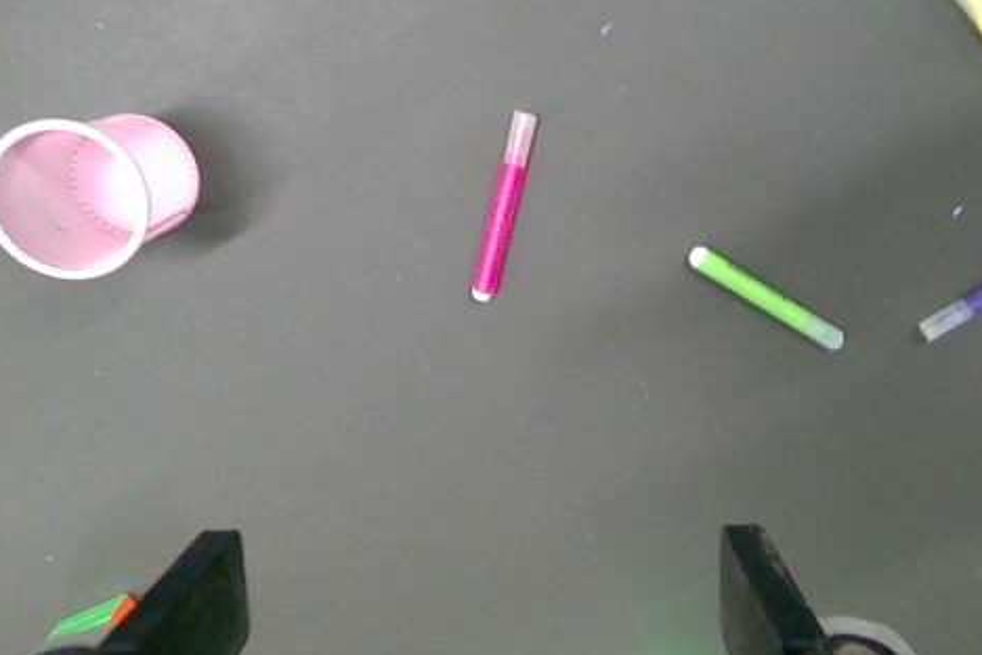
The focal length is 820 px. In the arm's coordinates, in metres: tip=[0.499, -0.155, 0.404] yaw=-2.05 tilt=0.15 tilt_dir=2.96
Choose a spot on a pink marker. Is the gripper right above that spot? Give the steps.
Pink marker: at (510, 181)
Where the gripper would land: (494, 226)
Gap right in the image ≈ 0.012 m
Gap up in the image ≈ 0.030 m
Image right, in the arm's axes = (cos(yaw), sin(yaw)) = (cos(-2.05), sin(-2.05)) = (-0.461, -0.887)
Image up, in the arm's axes = (-sin(yaw), cos(yaw)) = (0.887, -0.461)
Move = gap right × image right + gap up × image up = 0.012 × (-0.461, -0.887) + 0.030 × (0.887, -0.461) = (0.021, -0.024) m
New position = tip + move = (0.499, -0.155) + (0.021, -0.024) = (0.520, -0.179) m
Distance to move = √(0.021² + (-0.024)²) = 0.032 m
Lined up (within 0.02 m)? 0.032 ≥ 0.02, so no
